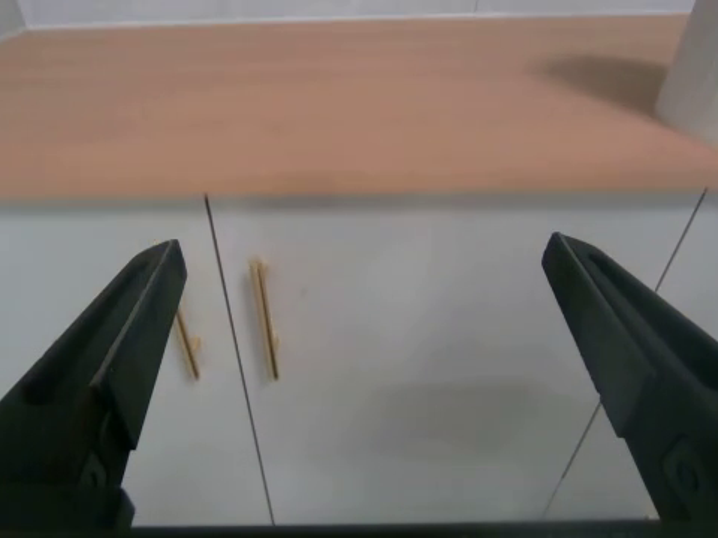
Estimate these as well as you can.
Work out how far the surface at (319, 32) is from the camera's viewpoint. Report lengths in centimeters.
Estimated at 78.2cm.
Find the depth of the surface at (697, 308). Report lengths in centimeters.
Approximately 49.7cm.
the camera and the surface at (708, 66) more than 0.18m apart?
Yes
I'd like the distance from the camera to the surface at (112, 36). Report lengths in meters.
Approximately 0.771m.
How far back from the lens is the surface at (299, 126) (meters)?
0.434m.
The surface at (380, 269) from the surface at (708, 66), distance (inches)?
Approximately 12.1in.
